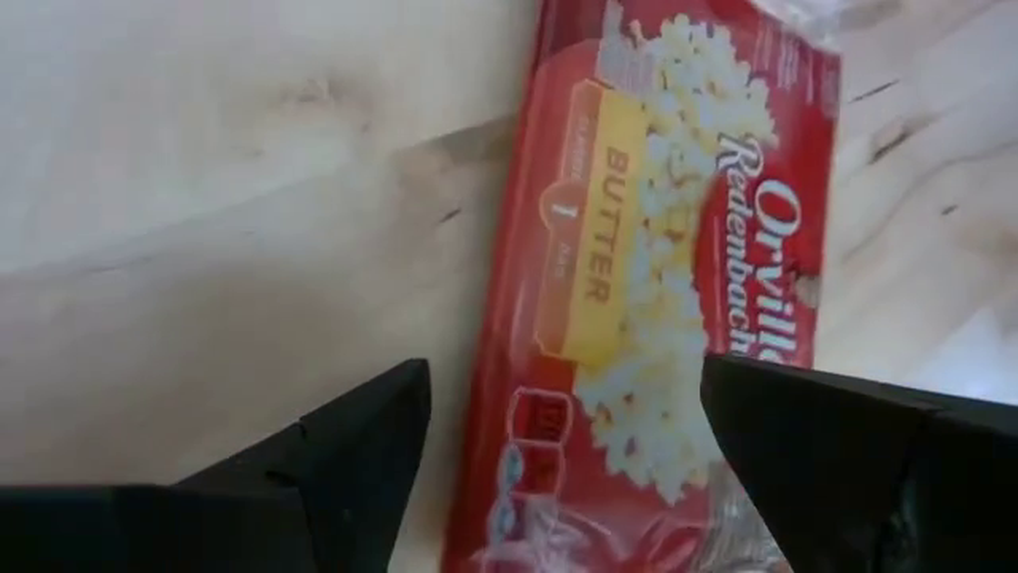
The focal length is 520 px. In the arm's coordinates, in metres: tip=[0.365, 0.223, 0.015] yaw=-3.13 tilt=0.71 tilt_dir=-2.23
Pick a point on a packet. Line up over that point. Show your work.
Packet: pixel (659, 252)
Spot straight below the gripper: (561, 381)
Error right in the image ~ 0.020 m
Error up in the image ~ 0.029 m
Image right, in the arm's axes = (cos(yaw), sin(yaw)) = (cos(-3.13), sin(-3.13)) = (-1.000, -0.012)
Image up, in the arm's axes = (-sin(yaw), cos(yaw)) = (0.012, -1.000)
Move = error right * image right + error up * image up = 0.020 * (-1.000, -0.012) + 0.029 * (0.012, -1.000) = (-0.020, -0.029) m
Goal = tip + move = (0.365, 0.223) + (-0.020, -0.029) = (0.345, 0.194) m
Length of the move = sqrt((-0.020)**2 + (-0.029)**2) = 0.035 m
Already lined up (within 0.02 m)? 0.035 >= 0.02, so no
